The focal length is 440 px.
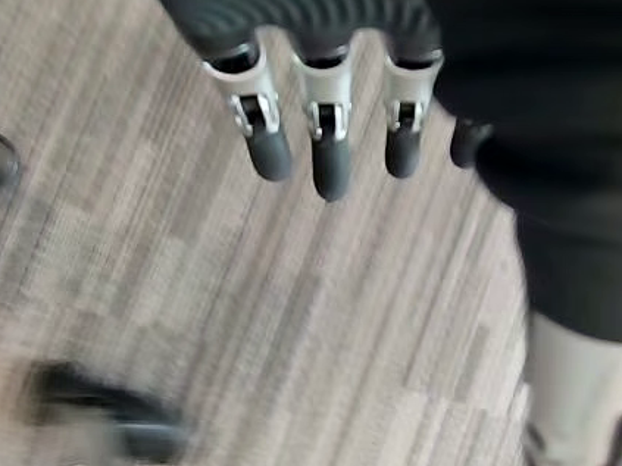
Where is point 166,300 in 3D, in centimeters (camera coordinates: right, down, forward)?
(-18.4, 8.9, 60.8)

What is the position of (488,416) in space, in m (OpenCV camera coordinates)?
(0.337, 0.349, 0.789)

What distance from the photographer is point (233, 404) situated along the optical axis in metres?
0.639

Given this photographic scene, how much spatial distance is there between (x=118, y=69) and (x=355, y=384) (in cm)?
53.4

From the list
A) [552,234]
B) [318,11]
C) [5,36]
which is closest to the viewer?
[552,234]

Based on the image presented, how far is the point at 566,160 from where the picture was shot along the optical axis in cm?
5.7

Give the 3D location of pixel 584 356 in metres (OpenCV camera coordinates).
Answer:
(0.047, 0.021, 0.071)

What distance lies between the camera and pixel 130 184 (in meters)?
0.592

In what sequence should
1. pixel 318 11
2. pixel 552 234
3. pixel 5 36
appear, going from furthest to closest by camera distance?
pixel 5 36 > pixel 318 11 > pixel 552 234

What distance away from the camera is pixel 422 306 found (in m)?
0.727

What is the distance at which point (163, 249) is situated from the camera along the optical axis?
1.984 feet

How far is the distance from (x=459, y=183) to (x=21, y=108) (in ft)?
1.961

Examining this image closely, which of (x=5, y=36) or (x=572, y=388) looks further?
(x=5, y=36)

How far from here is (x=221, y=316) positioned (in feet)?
2.065

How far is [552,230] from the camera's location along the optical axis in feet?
0.210

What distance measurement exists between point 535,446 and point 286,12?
11.1 cm

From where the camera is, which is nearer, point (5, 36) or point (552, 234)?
point (552, 234)

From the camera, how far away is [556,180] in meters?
0.059

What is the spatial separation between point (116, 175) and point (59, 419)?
0.994 feet

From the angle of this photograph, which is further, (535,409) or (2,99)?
(2,99)

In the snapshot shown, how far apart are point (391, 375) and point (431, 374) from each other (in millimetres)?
80

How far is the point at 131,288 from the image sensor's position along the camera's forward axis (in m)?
0.596

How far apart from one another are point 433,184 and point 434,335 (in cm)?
25.8
